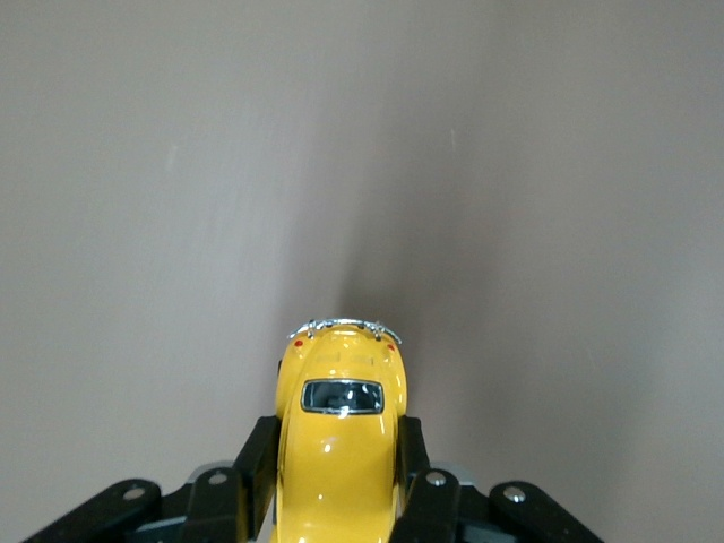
point-to-point distance pixel x=71, y=450–the yellow beetle car at pixel x=339, y=436 ... 9.2 inches
camera proximity the yellow beetle car at pixel x=339, y=436 vs pixel x=192, y=365 ... the yellow beetle car at pixel x=339, y=436
more distant of pixel x=36, y=361 / pixel x=614, y=381 ... pixel x=614, y=381
d(pixel x=192, y=365, pixel x=36, y=361) ... 3.7 inches
pixel x=22, y=494 camera range ... 10.8 inches
sensor-to-pixel x=71, y=450 distance ... 10.8 inches
viewer distance to pixel x=611, y=123 ... 11.7 inches
lens-to-pixel x=249, y=226 distance ... 10.9 inches
